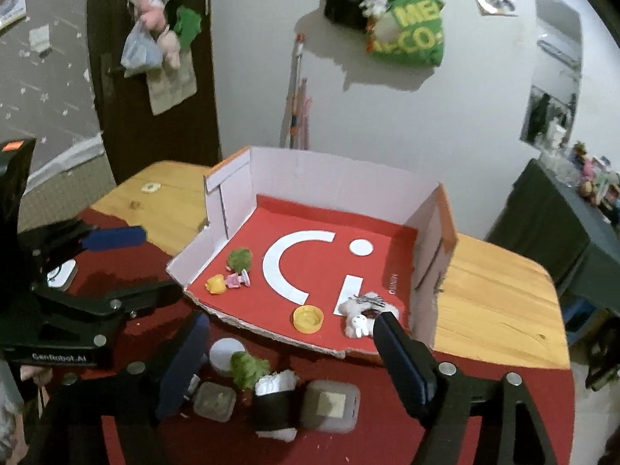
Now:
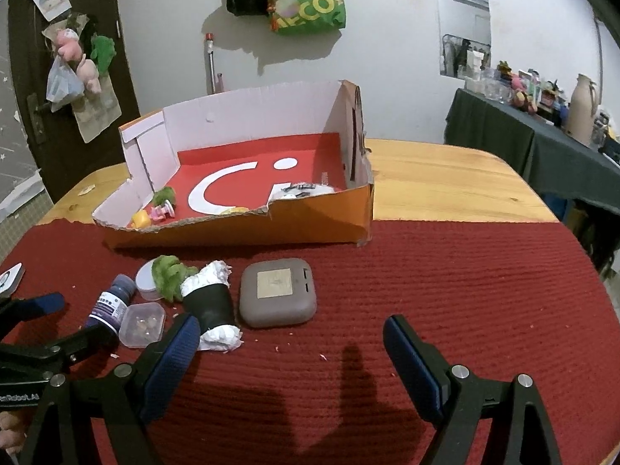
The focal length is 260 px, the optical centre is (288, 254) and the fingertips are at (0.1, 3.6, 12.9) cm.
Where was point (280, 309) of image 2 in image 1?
[330, 425]
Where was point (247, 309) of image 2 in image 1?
[306, 420]
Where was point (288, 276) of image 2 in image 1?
[342, 401]
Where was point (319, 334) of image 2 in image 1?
[350, 444]
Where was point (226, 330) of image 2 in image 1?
[287, 432]
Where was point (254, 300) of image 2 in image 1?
[313, 415]
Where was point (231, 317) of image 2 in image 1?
[292, 417]
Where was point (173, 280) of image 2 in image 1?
[250, 379]
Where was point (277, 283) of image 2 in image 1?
[333, 405]
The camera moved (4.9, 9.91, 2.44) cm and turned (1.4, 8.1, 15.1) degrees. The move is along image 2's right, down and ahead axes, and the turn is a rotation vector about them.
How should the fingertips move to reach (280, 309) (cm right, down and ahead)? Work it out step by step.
Same point in image 1: (330, 425)
Lens distortion: too large to triangulate
Estimated depth: about 15.2 cm
Right of the camera = (x - centre x) * depth / focal length = (280 - 288) * 15.2 / 260 = -0.5 cm
Down from the camera = (y - centre y) * depth / focal length = (309 - 254) * 15.2 / 260 = 3.2 cm
Offset = (right, down, depth) - fingertips = (-0.5, 3.2, 15.2) - (0.1, 3.6, 12.9) = (-0.6, -0.4, 2.3) cm
Between the fingers? no
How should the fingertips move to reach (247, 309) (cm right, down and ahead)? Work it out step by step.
Same point in image 1: (306, 420)
Lens distortion: too large to triangulate
Estimated depth: about 15.5 cm
Right of the camera = (x - centre x) * depth / focal length = (247 - 288) * 15.5 / 260 = -2.4 cm
Down from the camera = (y - centre y) * depth / focal length = (309 - 254) * 15.5 / 260 = 3.3 cm
Offset = (right, down, depth) - fingertips = (-2.4, 3.3, 15.5) - (0.1, 3.6, 12.9) = (-2.5, -0.3, 2.6) cm
Between the fingers? no
